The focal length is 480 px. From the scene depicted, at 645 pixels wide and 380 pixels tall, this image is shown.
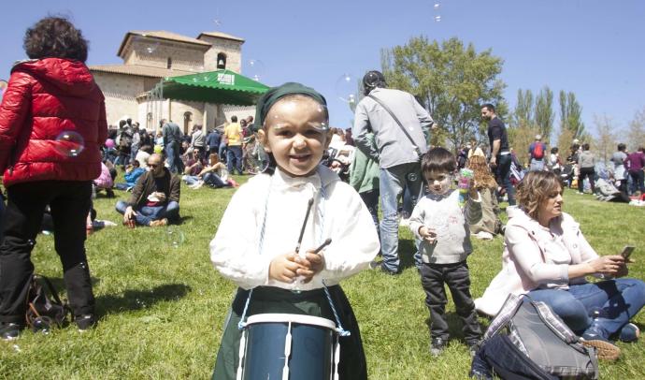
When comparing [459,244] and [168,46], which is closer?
[459,244]

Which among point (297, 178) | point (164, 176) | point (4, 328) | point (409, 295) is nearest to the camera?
point (297, 178)

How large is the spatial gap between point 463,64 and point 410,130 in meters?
38.3

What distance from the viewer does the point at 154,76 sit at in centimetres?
4762

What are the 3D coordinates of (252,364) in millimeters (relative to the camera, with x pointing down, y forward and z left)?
(554, 1531, 221)

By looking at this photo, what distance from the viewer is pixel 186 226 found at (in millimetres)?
7504

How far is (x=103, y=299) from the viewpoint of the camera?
4.08 metres

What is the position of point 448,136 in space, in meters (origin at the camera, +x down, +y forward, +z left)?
(-4.85, 43.50, -11.35)

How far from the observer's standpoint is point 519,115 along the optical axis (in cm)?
6191

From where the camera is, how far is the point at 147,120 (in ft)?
145

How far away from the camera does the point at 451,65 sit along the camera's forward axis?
40.7 m

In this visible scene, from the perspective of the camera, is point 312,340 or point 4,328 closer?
point 312,340

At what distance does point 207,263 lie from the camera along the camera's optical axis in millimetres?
5344

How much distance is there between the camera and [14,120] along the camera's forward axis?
3.06m

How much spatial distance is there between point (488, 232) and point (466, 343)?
13.6 ft

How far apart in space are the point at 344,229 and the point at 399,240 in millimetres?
5043

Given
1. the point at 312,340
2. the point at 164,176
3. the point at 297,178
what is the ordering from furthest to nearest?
the point at 164,176 → the point at 297,178 → the point at 312,340

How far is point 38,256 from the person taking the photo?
5.39 m

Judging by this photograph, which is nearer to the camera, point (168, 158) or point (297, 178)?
point (297, 178)

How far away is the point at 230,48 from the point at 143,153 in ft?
160

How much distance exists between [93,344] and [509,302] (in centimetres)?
266

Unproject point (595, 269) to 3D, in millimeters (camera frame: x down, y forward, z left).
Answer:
(494, 3016, -1711)

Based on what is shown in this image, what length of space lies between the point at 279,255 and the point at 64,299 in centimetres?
316
